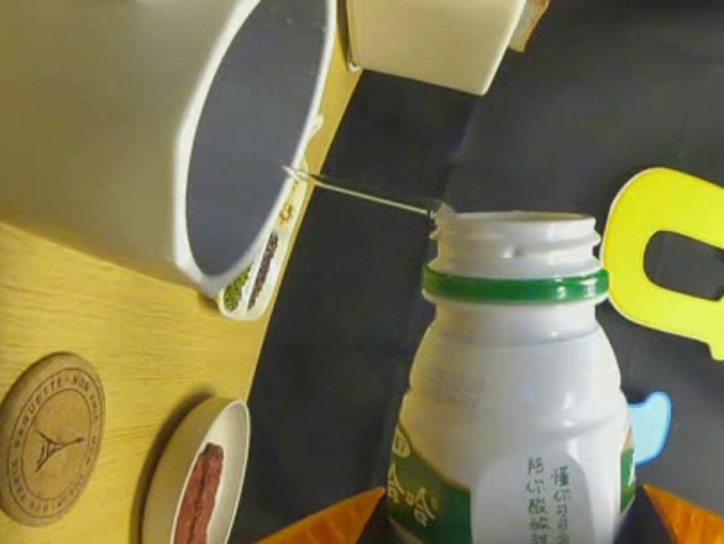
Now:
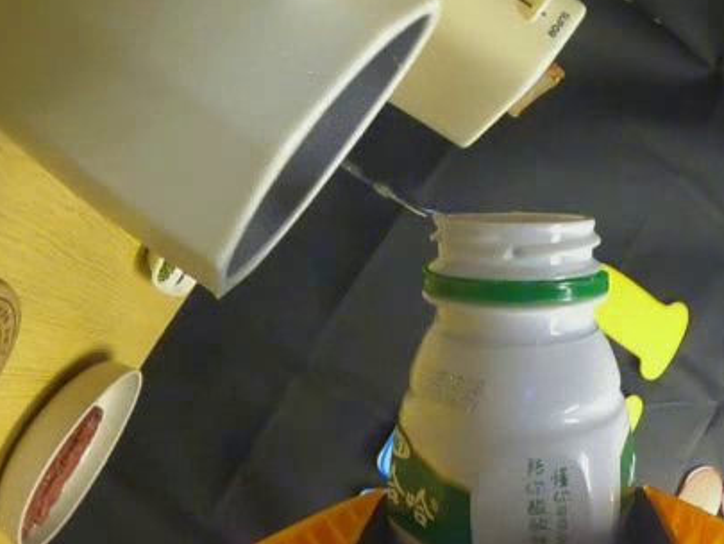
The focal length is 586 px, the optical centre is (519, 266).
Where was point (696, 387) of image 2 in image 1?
out of view
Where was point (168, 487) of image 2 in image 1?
[318, 498]
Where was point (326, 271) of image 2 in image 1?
[398, 250]
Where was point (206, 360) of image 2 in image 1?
[304, 368]
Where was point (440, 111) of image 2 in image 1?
[444, 67]
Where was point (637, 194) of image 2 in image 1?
[672, 91]
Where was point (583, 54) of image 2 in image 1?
out of view
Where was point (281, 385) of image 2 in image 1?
[393, 370]
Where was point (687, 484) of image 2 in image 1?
out of view
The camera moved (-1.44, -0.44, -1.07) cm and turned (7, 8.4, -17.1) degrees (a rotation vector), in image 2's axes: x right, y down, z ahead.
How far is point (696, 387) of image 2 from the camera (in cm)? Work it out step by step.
Same point in image 1: out of view, so can't triangulate
Depth ≈ 100.2 cm
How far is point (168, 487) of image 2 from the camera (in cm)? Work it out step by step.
Same point in image 1: (318, 498)
Lens distortion: too large to triangulate
Depth ≈ 64.6 cm
